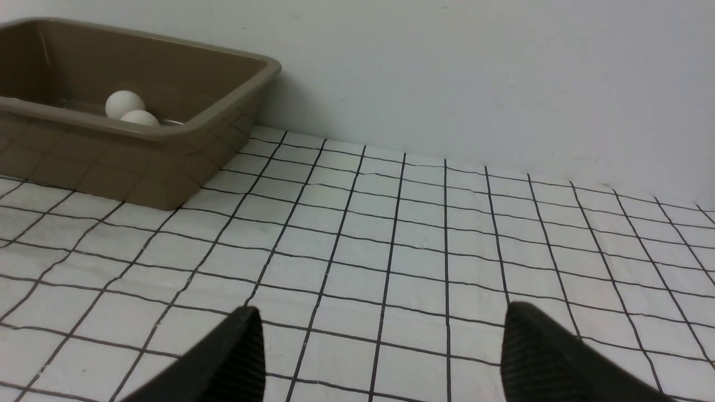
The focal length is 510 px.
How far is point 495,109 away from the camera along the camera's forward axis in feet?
1.835

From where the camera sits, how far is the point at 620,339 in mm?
377

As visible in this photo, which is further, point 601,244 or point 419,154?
point 419,154

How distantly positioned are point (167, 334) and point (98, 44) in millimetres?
398

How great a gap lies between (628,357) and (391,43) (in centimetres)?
37.1

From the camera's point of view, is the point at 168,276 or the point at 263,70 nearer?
the point at 168,276

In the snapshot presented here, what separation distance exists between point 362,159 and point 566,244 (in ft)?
0.765

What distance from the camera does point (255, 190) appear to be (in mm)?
490

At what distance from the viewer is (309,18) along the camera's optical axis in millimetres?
541

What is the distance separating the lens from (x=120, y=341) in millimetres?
318

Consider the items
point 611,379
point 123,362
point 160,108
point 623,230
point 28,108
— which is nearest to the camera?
point 611,379

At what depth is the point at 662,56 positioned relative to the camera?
19.81 inches

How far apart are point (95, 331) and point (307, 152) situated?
0.303 meters

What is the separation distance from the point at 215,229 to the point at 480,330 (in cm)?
23.0

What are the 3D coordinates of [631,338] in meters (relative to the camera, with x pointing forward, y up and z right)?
(0.378, -0.095, 0.195)

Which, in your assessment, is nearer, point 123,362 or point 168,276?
point 123,362

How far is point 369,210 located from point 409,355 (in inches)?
6.96

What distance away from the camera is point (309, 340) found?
33.8 cm

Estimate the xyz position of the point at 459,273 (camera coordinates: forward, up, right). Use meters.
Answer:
(0.419, -0.053, 0.075)

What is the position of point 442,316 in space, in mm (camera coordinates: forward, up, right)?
(374, -78, 55)

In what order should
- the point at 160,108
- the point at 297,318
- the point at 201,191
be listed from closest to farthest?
1. the point at 297,318
2. the point at 201,191
3. the point at 160,108

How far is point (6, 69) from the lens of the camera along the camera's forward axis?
21.16 inches

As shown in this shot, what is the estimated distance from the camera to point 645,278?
0.446 metres
